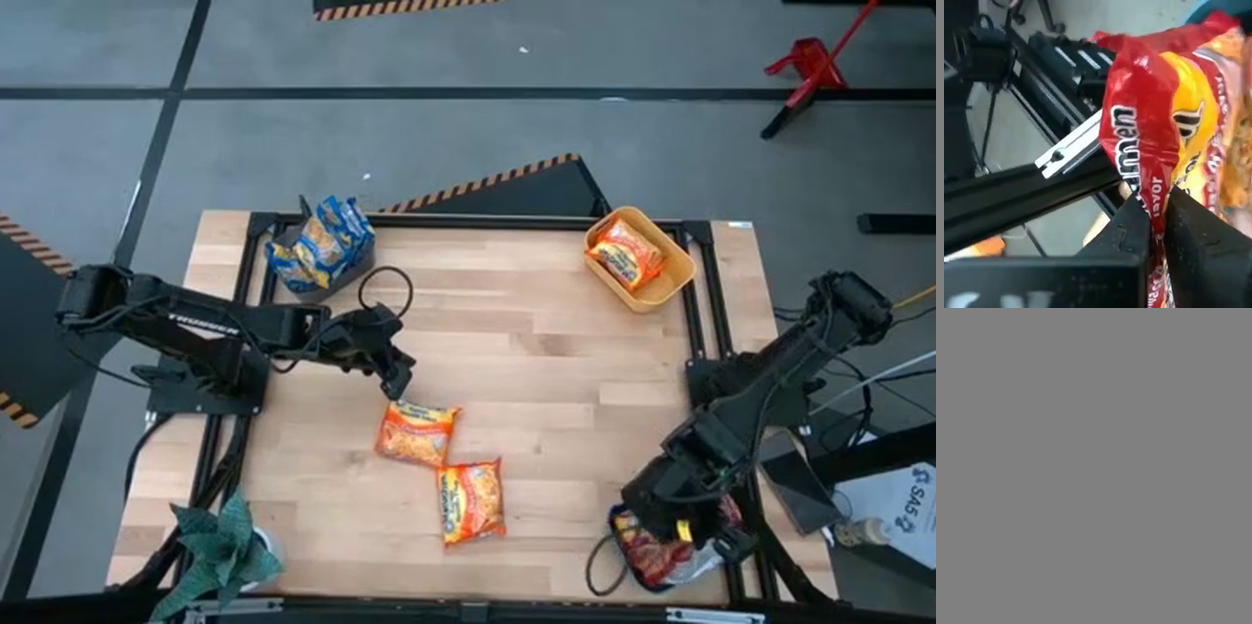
the red-and-yellow roast-beef packet at (1226, 120) lateral offset (metres; count right as positive): +0.037
the red-and-yellow roast-beef packet at (1226, 120) range from camera (metres): 0.128
gripper-frame vertical shift to the red-and-yellow roast-beef packet at (1226, 120) (metres; positive means up): +0.025
